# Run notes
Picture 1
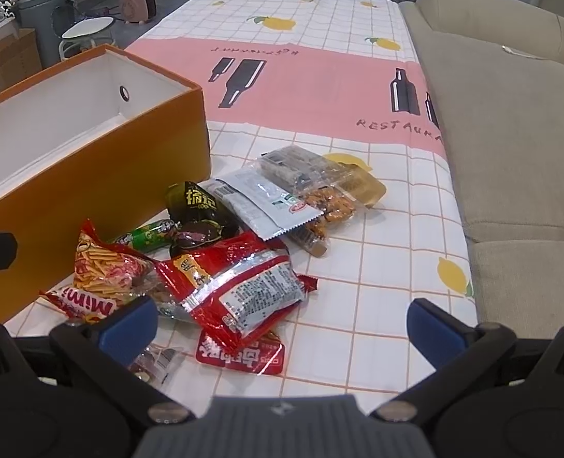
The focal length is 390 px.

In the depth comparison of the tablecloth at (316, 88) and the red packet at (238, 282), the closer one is the red packet.
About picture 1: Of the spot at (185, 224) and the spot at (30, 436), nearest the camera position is the spot at (30, 436).
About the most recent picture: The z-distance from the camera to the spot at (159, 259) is 35.3 cm.
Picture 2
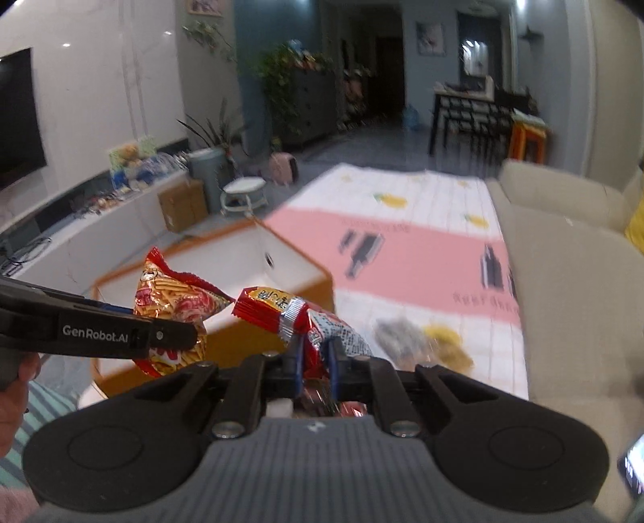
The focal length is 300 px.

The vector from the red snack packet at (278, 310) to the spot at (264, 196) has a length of 180.4 cm.
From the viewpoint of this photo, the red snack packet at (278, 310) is 15.8 cm away.
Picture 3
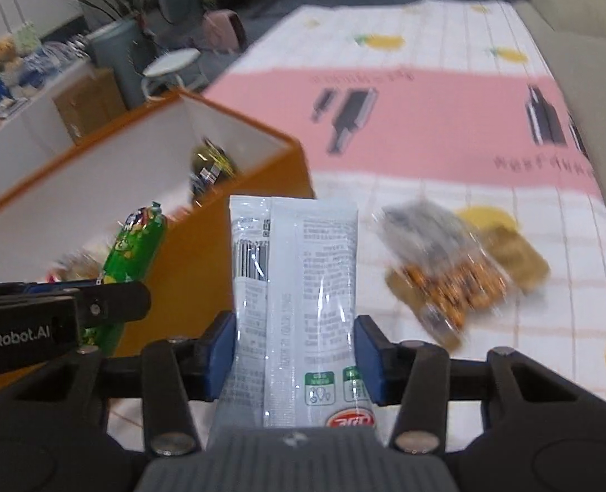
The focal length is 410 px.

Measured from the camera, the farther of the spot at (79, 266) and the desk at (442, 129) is the desk at (442, 129).
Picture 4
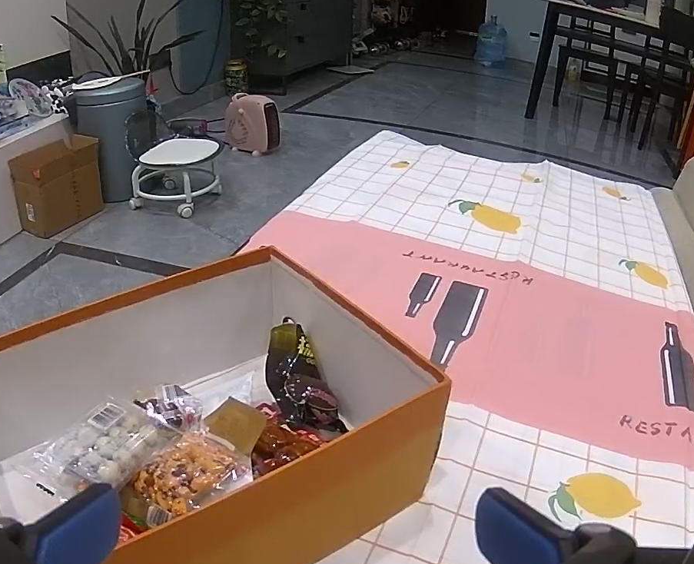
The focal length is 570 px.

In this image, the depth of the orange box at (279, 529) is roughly 30.3 cm.
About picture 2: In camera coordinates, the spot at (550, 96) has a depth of 180.2 cm.
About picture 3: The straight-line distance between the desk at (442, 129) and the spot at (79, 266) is 43.3 cm.
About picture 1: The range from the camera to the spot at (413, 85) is 59.1 cm.
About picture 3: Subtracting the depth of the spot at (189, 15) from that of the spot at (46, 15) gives -112.6 cm.
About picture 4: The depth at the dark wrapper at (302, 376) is 45.3 cm.
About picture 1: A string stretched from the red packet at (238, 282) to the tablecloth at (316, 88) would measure 40.0 cm.
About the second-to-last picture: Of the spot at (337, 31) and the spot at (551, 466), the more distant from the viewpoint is the spot at (337, 31).
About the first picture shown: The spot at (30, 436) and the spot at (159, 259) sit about 31.8 cm from each other.
